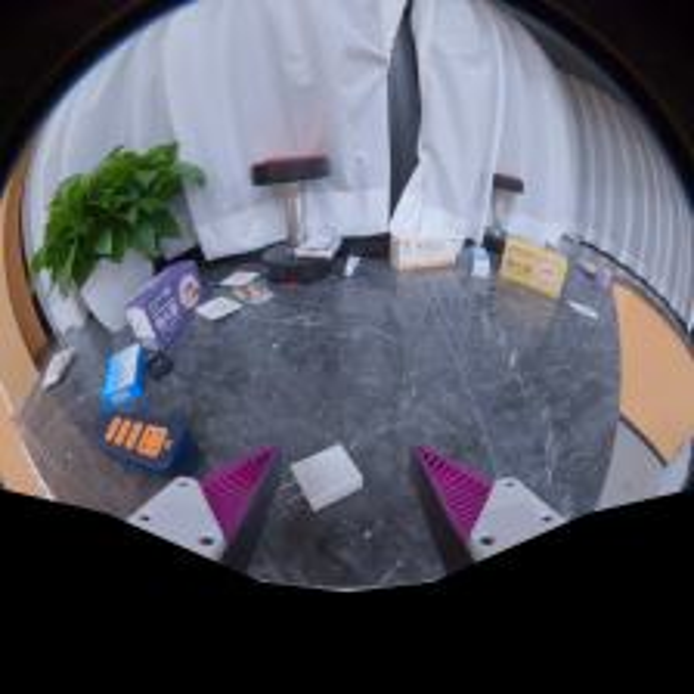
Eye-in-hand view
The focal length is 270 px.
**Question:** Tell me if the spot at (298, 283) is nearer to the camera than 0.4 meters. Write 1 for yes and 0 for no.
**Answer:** 0

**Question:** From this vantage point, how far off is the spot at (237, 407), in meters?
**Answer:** 0.309 meters

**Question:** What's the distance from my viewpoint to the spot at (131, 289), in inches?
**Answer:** 17.4 inches

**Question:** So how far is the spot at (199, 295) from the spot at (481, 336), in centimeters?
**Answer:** 54.3 centimeters

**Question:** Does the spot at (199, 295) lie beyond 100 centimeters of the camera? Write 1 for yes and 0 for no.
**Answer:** 0

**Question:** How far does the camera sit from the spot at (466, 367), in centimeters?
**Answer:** 35.4 centimeters

